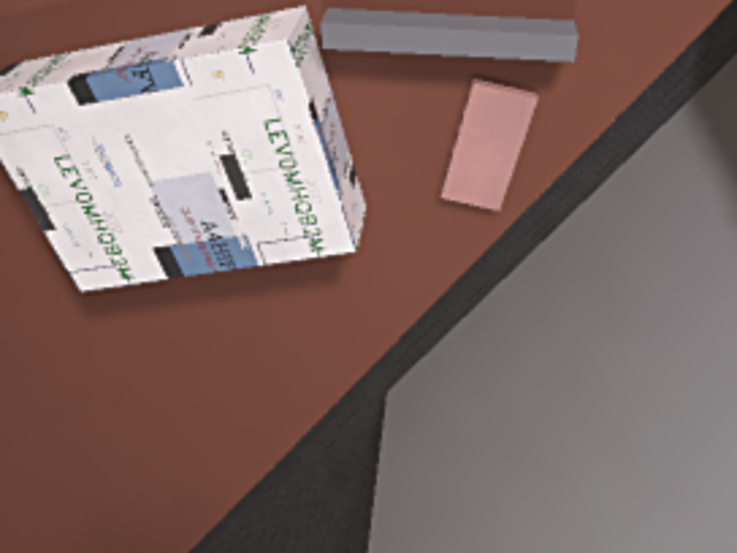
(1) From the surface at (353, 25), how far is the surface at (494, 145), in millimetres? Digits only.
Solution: 96
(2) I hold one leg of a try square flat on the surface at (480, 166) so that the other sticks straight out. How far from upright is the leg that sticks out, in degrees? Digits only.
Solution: 0
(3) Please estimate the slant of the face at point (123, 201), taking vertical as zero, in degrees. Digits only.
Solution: 90
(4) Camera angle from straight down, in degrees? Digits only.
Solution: 38
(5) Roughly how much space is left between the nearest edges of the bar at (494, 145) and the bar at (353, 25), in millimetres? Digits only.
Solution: 19
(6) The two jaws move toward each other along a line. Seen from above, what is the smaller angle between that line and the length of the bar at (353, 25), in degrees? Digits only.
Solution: 1
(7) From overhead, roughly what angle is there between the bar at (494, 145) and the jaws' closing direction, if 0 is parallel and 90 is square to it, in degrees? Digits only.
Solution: 78
